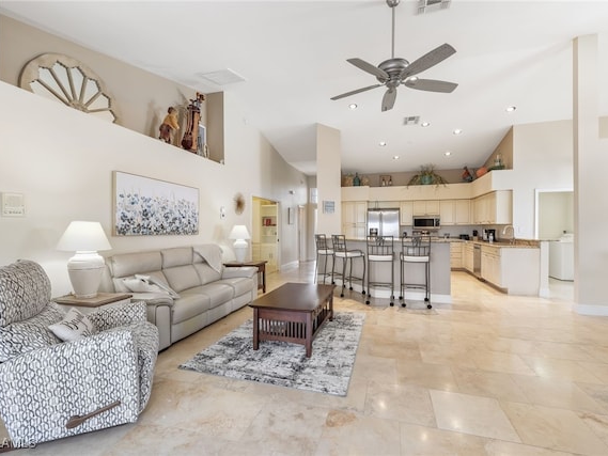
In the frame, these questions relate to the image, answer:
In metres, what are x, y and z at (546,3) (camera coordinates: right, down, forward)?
(2.59, -2.39, 3.12)

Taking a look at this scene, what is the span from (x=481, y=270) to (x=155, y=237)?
661 cm

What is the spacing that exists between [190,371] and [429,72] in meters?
5.03

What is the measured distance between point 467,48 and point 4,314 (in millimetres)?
5218

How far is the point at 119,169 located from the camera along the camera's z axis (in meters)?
3.58

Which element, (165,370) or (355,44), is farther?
(355,44)

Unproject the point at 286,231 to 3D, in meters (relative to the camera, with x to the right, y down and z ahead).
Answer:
(-0.51, 0.10, 8.72)

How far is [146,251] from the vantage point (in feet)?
12.4

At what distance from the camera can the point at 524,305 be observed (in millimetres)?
4641

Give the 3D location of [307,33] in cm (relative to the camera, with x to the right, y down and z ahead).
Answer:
(4, -232, 350)

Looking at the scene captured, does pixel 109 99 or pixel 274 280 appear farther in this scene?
pixel 274 280

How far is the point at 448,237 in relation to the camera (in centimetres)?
863

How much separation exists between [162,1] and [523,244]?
673 cm

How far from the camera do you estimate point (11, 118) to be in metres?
2.55

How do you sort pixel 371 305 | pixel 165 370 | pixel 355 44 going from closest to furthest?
pixel 165 370 < pixel 355 44 < pixel 371 305

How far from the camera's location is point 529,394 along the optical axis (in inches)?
86.4

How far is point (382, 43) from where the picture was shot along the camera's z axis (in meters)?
3.64

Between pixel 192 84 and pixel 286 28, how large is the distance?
7.58ft

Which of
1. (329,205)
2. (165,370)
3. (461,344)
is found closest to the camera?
(165,370)

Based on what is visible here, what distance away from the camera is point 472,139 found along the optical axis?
701cm

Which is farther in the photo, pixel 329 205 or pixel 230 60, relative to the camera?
pixel 329 205

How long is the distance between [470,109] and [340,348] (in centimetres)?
539

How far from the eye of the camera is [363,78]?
4631 mm
